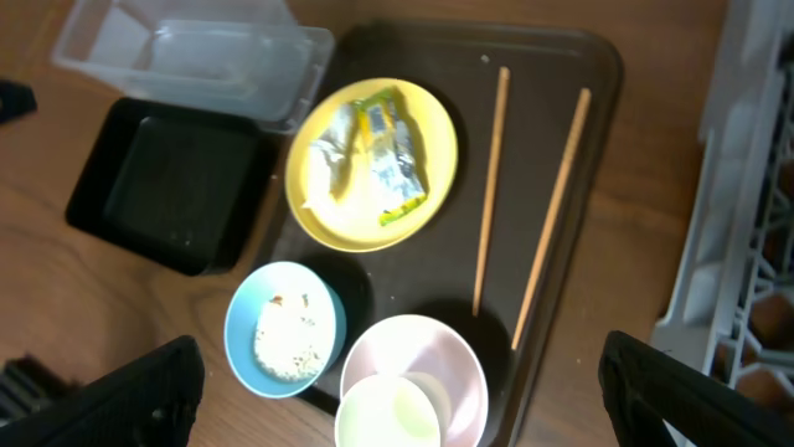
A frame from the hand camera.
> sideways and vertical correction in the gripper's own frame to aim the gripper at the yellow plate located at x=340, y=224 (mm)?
left: 57 millimeters and down: 105 millimeters
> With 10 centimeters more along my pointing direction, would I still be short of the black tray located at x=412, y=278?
yes
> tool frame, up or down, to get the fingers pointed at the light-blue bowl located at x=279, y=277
down
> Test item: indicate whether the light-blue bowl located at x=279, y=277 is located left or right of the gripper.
left
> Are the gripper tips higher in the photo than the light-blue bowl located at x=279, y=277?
no
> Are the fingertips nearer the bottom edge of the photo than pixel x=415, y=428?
no
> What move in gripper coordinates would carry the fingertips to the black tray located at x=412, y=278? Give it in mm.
right: 16 millimeters, down: 135 millimeters and forward: 252 millimeters
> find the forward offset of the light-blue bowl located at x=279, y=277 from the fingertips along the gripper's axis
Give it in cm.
27.2 centimeters
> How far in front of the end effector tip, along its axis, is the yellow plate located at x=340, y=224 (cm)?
30.7 centimeters
